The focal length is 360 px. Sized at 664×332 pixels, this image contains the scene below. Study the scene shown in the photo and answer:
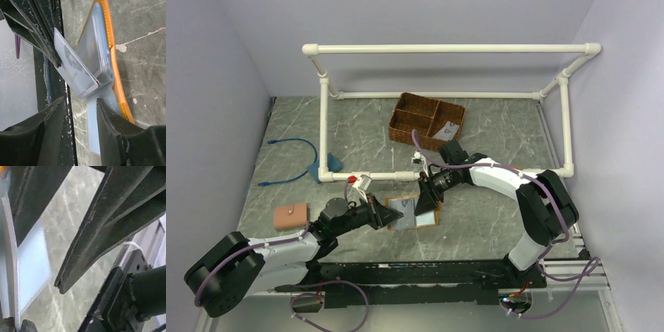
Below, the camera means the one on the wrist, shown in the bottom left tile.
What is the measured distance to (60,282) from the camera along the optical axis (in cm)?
17.4

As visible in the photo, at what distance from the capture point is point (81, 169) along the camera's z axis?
522 millimetres

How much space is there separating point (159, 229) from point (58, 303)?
434 mm

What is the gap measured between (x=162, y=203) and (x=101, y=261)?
27.9 centimetres

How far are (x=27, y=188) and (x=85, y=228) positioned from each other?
0.113ft

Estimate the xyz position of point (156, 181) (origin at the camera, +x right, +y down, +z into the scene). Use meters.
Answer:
(0.035, -0.033, 0.187)

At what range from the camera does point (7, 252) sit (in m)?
0.164

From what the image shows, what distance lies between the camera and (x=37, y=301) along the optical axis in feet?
1.097

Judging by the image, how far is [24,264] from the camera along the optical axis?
213mm

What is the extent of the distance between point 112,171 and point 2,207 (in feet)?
0.170

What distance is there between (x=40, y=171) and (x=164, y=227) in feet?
2.044

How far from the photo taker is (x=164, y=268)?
1.575ft

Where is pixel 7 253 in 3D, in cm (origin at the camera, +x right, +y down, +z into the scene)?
(-3.5, 0.2, 16.4)

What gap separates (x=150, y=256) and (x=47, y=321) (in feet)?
1.135

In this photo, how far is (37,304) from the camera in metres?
0.333

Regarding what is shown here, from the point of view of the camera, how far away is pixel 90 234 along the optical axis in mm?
165

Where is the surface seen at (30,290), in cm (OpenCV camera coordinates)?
(-3.4, 2.6, 22.4)

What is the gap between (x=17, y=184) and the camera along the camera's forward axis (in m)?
0.173
